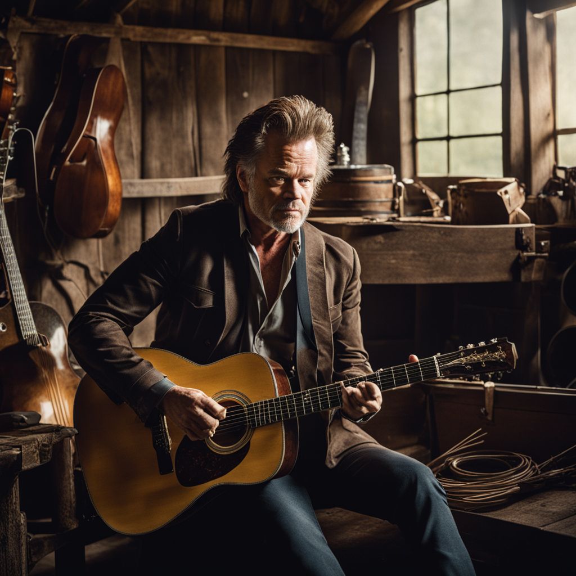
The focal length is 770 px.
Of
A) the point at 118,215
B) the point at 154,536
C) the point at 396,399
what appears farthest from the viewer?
the point at 118,215

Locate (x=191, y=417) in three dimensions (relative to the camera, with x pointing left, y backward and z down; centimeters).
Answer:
(30, -236, 39)

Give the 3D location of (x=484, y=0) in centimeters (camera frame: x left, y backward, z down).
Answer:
(-113, -444, -166)

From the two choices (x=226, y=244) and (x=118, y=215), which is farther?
(x=118, y=215)

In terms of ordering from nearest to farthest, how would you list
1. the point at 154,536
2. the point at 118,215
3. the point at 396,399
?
the point at 154,536 < the point at 396,399 < the point at 118,215

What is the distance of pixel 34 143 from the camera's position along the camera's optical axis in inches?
174

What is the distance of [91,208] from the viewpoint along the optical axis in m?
4.47

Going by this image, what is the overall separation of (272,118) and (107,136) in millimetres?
2161

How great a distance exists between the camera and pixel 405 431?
379 centimetres

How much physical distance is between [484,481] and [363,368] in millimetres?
709

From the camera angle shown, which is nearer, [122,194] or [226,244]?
[226,244]

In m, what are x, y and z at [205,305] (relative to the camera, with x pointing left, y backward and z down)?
(0.28, -2.64, 0.06)

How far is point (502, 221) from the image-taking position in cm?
374

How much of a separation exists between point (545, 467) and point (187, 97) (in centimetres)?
335

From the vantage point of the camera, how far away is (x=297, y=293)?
104 inches

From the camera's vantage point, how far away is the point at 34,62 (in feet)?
15.1

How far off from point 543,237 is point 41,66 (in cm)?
305

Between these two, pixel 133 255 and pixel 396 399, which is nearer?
pixel 133 255

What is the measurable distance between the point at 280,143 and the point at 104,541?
2246mm

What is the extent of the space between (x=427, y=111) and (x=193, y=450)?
3277mm

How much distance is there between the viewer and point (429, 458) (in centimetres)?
369

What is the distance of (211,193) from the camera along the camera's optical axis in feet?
17.4

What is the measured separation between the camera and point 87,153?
443cm
